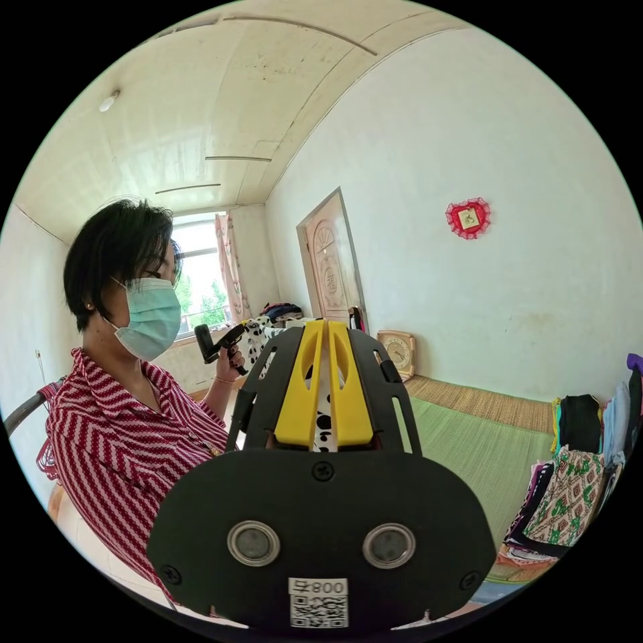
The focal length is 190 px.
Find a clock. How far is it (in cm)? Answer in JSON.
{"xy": [400, 347], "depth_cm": 143.2}
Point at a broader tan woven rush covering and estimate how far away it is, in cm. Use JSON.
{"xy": [443, 396], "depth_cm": 105.3}
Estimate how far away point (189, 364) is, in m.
2.602
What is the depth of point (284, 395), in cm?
7.3
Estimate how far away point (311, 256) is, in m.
2.392
